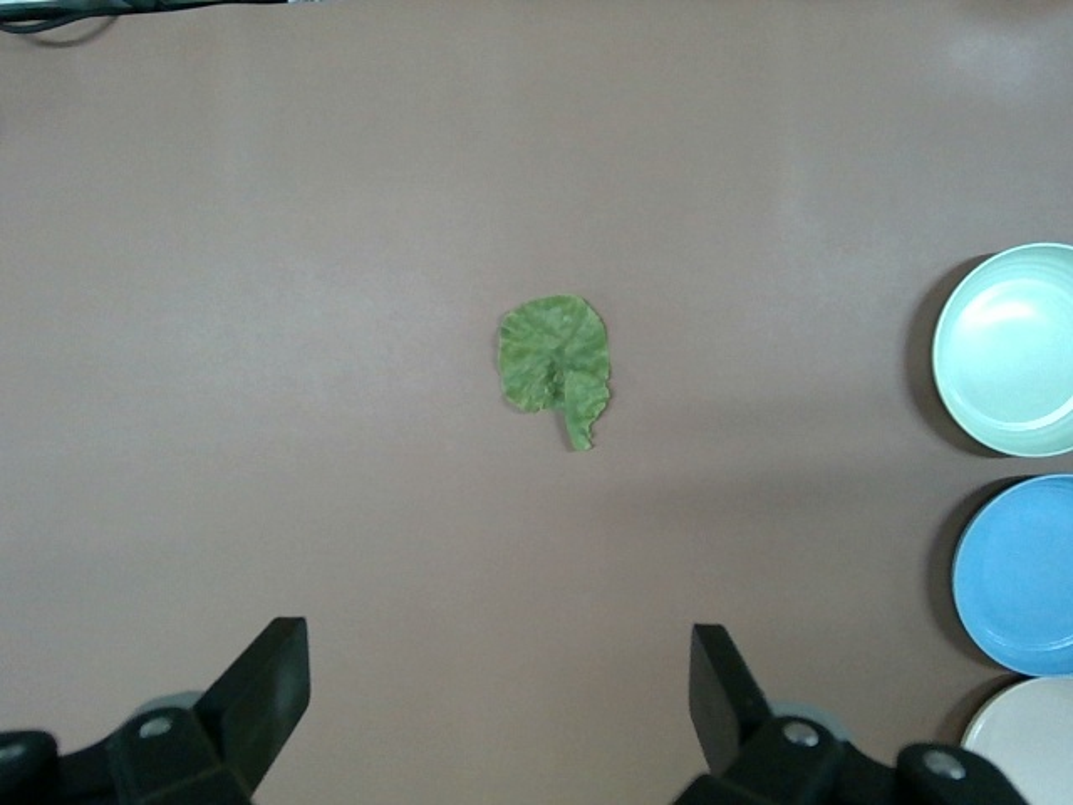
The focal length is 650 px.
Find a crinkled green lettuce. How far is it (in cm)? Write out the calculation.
Location: (555, 361)
Edges: (500, 376), (609, 371)
Size in pixels = √((609 - 500)² + (376 - 371)²) = 109 px
Real size ≈ 10.3 cm
Depth = focal length · real size / size in pixels = 650 · 10.3 / 109 = 61.4 cm
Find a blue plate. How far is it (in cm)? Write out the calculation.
Location: (1018, 577)
Edges: (1011, 487), (1011, 669)
Size in pixels = 669 - 487 = 182 px
Real size ≈ 17.9 cm
Depth = focal length · real size / size in pixels = 650 · 17.9 / 182 = 63.9 cm
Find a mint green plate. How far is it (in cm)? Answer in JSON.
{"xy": [1006, 351], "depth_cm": 61.6}
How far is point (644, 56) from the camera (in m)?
0.604
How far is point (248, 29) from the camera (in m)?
0.599
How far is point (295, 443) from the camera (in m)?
0.623
